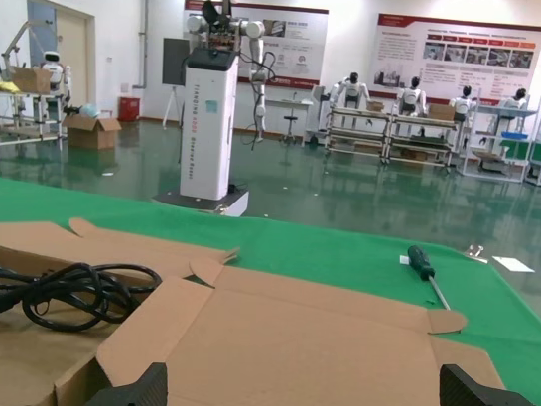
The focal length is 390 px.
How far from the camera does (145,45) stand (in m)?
7.152

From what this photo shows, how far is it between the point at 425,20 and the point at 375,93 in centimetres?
137.1

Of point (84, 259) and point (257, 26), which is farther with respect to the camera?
point (257, 26)

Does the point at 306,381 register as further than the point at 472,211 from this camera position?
No

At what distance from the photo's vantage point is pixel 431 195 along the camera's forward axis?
182.06 inches

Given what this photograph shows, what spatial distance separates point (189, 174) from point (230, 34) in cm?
96.7

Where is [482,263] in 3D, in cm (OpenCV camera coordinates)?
(39.2, 11.2, 70.6)

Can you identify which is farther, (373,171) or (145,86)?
(145,86)

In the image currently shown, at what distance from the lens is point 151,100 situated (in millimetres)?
7265

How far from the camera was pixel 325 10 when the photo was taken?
6.538 m

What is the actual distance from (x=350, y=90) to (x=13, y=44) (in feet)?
16.362

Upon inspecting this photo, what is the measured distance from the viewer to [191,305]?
38.4 centimetres

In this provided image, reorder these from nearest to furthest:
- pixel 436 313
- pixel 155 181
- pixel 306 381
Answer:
pixel 306 381 < pixel 436 313 < pixel 155 181

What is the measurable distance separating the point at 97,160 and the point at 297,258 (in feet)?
14.503

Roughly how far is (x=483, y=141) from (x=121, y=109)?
6.191 m

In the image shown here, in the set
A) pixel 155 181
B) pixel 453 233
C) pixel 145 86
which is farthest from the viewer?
pixel 145 86

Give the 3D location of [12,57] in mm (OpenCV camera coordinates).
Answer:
(-3563, -2015, 5390)

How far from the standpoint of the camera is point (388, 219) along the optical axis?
11.921 ft

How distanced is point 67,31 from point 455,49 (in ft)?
20.259

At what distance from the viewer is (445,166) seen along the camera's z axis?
6.197 m

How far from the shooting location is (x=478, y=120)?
6180 millimetres

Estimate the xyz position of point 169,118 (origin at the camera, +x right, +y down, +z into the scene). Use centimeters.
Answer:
(-187.5, -156.2, 725.4)

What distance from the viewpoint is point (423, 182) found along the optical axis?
5194 millimetres
